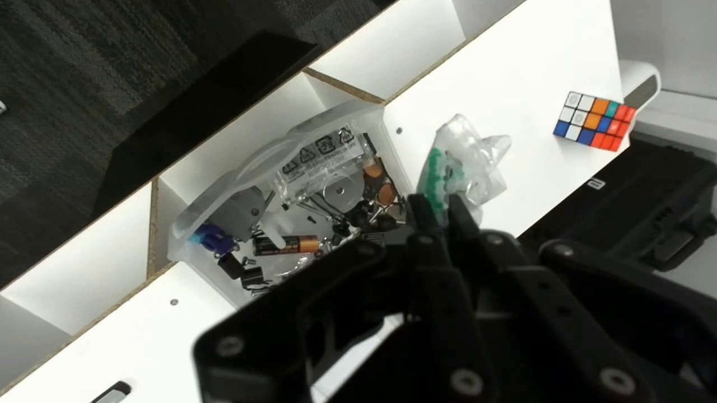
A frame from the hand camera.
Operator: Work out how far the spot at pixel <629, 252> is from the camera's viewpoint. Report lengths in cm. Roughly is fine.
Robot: 111
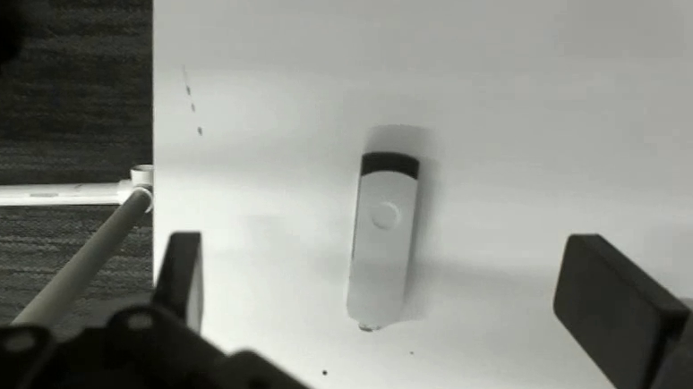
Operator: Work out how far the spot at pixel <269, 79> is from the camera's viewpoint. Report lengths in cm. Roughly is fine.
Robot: 20
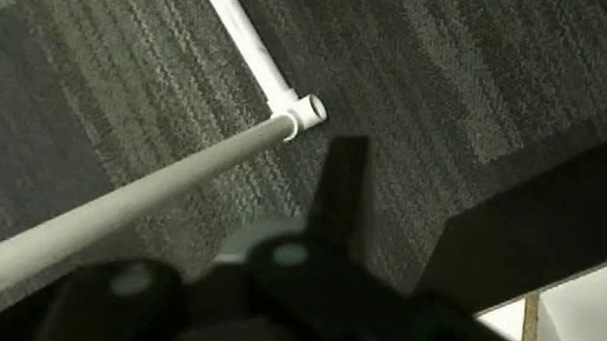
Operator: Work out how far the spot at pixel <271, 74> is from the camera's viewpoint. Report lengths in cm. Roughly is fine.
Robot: 120
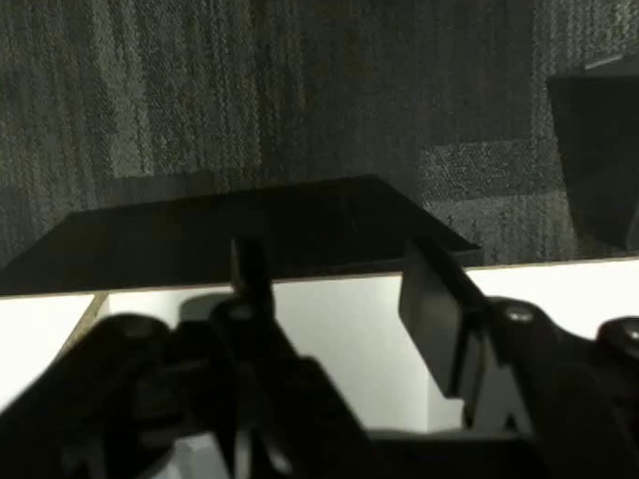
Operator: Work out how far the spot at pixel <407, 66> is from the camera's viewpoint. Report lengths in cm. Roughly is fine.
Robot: 106
